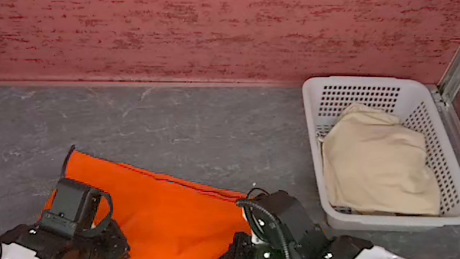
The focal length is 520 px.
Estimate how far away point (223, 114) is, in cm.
118.8
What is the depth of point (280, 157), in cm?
111.3
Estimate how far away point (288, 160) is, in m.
1.111
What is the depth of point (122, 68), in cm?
124.5
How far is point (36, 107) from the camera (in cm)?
119.4
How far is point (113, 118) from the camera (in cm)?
117.7
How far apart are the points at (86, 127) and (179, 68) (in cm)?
26.1
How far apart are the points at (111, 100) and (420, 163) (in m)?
0.673
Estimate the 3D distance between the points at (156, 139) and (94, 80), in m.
0.252
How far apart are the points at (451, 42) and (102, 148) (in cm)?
82.5
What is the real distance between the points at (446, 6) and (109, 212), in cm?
85.3
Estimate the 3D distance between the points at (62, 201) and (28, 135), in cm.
48.5
